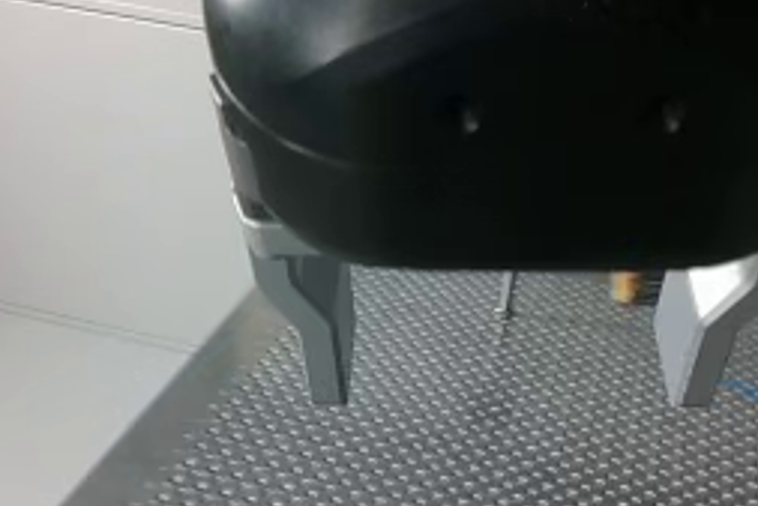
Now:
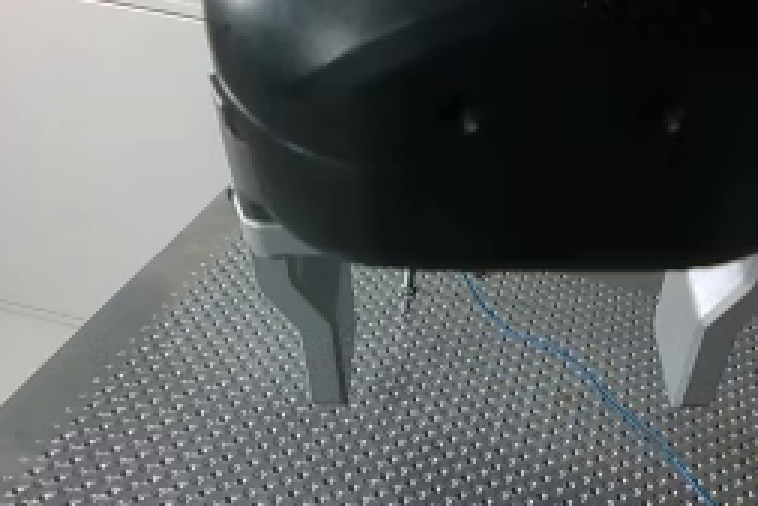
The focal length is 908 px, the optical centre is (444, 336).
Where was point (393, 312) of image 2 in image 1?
[492, 336]
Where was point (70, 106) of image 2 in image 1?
[149, 130]
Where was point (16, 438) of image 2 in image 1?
[141, 464]
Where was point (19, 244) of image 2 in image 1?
[98, 264]
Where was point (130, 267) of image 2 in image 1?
[204, 286]
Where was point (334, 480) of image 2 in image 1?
out of view
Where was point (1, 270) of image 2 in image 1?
[80, 290]
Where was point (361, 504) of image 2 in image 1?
out of view
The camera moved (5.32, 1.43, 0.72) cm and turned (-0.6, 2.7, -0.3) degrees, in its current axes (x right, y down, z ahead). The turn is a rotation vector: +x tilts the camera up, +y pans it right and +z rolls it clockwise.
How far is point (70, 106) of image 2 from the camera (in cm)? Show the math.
Match in image 1: (149, 130)
Lens distortion: small
Corrected for the turn = (149, 130) rotated by (0.6, -2.7, 0.3) degrees = (101, 115)
Shift in x = 101 - 70 = 31 px
Pixels from centre = 101 - 444 = -343 px
Depth = (focal length * move right - pixels from centre * move ahead) / shift = (908 * 5.32 - (-343) * 0.72) / 31 = (4830.56 - (-246.96)) / 31 = 5077.52 / 31 = 163.8 cm
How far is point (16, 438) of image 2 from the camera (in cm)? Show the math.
Match in image 1: (141, 464)
Lens distortion: small
Corrected for the turn = (141, 464) rotated by (0.6, -2.7, 0.3) degrees = (92, 455)
Shift in x = 92 - 16 = 76 px
Pixels from centre = 92 - 444 = -352 px
Depth = (focal length * move right - pixels from centre * move ahead) / shift = (908 * 5.32 - (-352) * 0.72) / 76 = (4830.56 - (-253.44)) / 76 = 5084 / 76 = 66.9 cm
